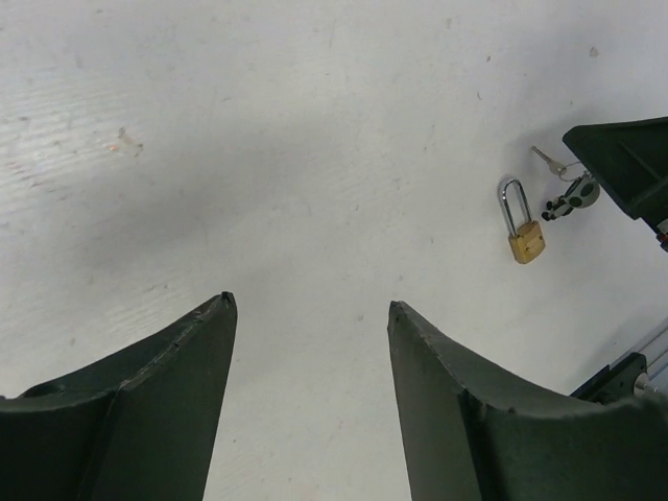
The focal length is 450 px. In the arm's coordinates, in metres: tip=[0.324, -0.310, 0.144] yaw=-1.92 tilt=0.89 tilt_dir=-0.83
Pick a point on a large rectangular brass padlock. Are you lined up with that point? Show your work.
Large rectangular brass padlock: pixel (525, 235)
Where the gripper would land if lowered straight down: (206, 259)
Offset right in the image ≈ 0.264 m
Offset up in the image ≈ 0.005 m
Image right, in the arm's axes = (cos(yaw), sin(yaw)) = (cos(-1.92), sin(-1.92)) = (-0.342, -0.940)
Image up, in the arm's axes = (-sin(yaw), cos(yaw)) = (0.940, -0.342)
Move = offset right · image right + offset up · image up = 0.264 · (-0.342, -0.940) + 0.005 · (0.940, -0.342) = (-0.086, -0.250) m
Target = tip + move = (0.324, -0.310) + (-0.086, -0.250) = (0.238, -0.560) m
Distance to move = √((-0.086)² + (-0.250)²) = 0.264 m
Lined up (within 0.02 m)? 0.264 ≥ 0.02, so no
